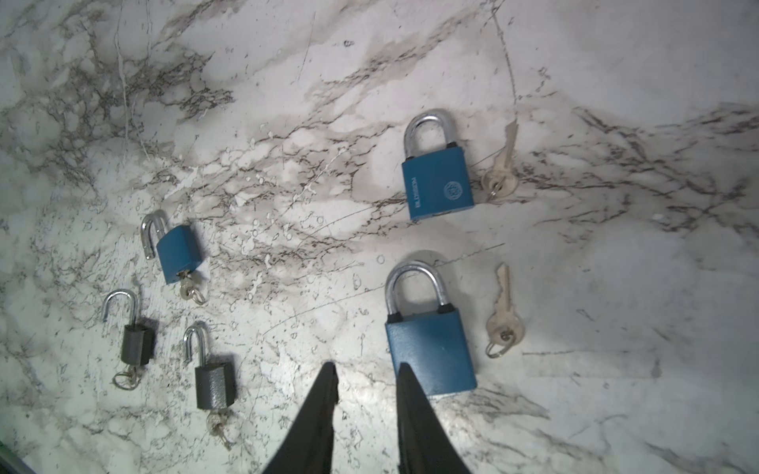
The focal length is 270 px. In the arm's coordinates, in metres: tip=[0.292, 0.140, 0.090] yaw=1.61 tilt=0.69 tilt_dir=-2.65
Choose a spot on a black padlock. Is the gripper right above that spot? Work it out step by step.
Black padlock: pixel (214, 387)
Going straight down, the gripper lands at: (403, 335)
Gap right in the picture ≈ -0.146 m
Gap up in the picture ≈ -0.046 m
Picture right, in the arm's axes = (cos(yaw), sin(yaw)) = (cos(1.61), sin(1.61)) = (-0.039, 0.999)
Picture up, in the arm's axes = (-sin(yaw), cos(yaw)) = (-0.999, -0.039)
Move = gap right × picture right + gap up × picture up = -0.146 × (-0.039, 0.999) + (-0.046) × (-0.999, -0.039) = (0.052, -0.144) m
Goal = tip + move = (0.292, 0.140) + (0.052, -0.144) = (0.344, -0.004) m
Distance to move = √(0.052² + (-0.144)²) = 0.153 m
Lined up (within 0.02 m)? 0.153 ≥ 0.02, so no
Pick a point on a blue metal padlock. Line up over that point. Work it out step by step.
Blue metal padlock: pixel (425, 338)
Going straight down, the gripper lands at: (403, 335)
Gap right in the picture ≈ 0.013 m
Gap up in the picture ≈ -0.001 m
Picture right, in the arm's axes = (cos(yaw), sin(yaw)) = (cos(1.61), sin(1.61)) = (-0.039, 0.999)
Picture up, in the arm's axes = (-sin(yaw), cos(yaw)) = (-0.999, -0.039)
Move = gap right × picture right + gap up × picture up = 0.013 × (-0.039, 0.999) + (-0.001) × (-0.999, -0.039) = (0.000, 0.013) m
Goal = tip + move = (0.292, 0.140) + (0.000, 0.013) = (0.292, 0.153) m
Distance to move = √(0.000² + 0.013²) = 0.013 m
Lined up before the move (within 0.02 m)? 0.013 < 0.02, so yes
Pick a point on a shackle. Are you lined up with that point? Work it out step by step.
Shackle: pixel (436, 115)
Going straight down, the gripper lands at: (403, 335)
Gap right in the picture ≈ 0.024 m
Gap up in the picture ≈ 0.124 m
Picture right, in the arm's axes = (cos(yaw), sin(yaw)) = (cos(1.61), sin(1.61)) = (-0.039, 0.999)
Picture up, in the arm's axes = (-sin(yaw), cos(yaw)) = (-0.999, -0.039)
Move = gap right × picture right + gap up × picture up = 0.024 × (-0.039, 0.999) + 0.124 × (-0.999, -0.039) = (-0.125, 0.019) m
Goal = tip + move = (0.292, 0.140) + (-0.125, 0.019) = (0.167, 0.159) m
Distance to move = √((-0.125)² + 0.019²) = 0.126 m
Lined up (within 0.02 m)? 0.126 ≥ 0.02, so no
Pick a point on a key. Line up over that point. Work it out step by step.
Key: pixel (504, 326)
Going straight down, the gripper lands at: (403, 335)
Gap right in the picture ≈ 0.055 m
Gap up in the picture ≈ 0.006 m
Picture right, in the arm's axes = (cos(yaw), sin(yaw)) = (cos(1.61), sin(1.61)) = (-0.039, 0.999)
Picture up, in the arm's axes = (-sin(yaw), cos(yaw)) = (-0.999, -0.039)
Move = gap right × picture right + gap up × picture up = 0.055 × (-0.039, 0.999) + 0.006 × (-0.999, -0.039) = (-0.008, 0.055) m
Goal = tip + move = (0.292, 0.140) + (-0.008, 0.055) = (0.284, 0.195) m
Distance to move = √((-0.008)² + 0.055²) = 0.056 m
Lined up before the move (within 0.02 m)? 0.056 ≥ 0.02, so no
